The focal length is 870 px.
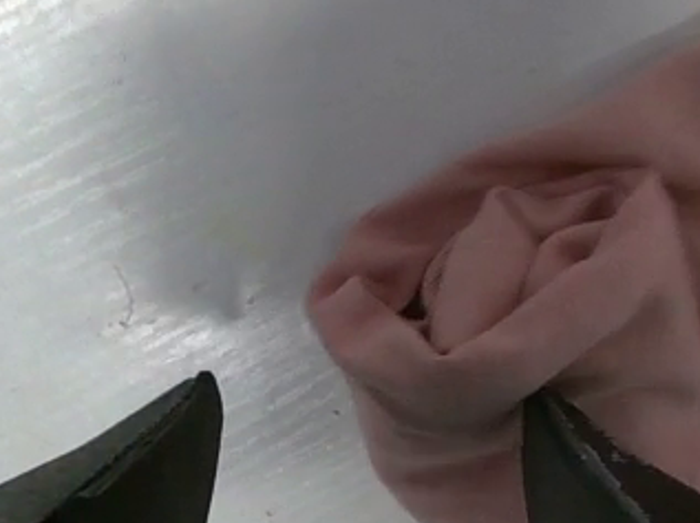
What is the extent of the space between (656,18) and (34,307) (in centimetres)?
12.3

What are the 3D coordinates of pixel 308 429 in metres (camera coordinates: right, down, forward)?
(-0.008, 0.035, 0.178)

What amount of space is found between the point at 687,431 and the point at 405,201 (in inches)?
2.59

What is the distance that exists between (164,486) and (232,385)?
5.7cm

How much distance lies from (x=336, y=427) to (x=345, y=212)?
4.7cm

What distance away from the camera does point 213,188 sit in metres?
0.155

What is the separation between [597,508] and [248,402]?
9.5 cm

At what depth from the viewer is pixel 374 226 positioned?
15.6 cm

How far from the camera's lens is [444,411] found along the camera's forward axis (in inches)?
5.83

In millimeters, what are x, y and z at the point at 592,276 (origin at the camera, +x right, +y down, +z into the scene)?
(39, 3, 138)

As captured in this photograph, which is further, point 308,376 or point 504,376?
point 308,376

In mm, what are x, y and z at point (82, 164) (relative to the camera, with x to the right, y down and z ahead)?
(-46, -17, 153)

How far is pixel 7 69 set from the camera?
145mm

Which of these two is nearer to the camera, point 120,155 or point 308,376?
point 120,155

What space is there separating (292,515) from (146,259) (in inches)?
2.62

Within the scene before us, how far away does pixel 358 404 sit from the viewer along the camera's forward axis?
160 millimetres

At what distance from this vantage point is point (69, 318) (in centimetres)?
16.5

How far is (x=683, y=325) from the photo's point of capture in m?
0.146

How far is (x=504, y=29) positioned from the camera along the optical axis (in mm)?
145

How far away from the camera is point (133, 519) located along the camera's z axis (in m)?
0.104
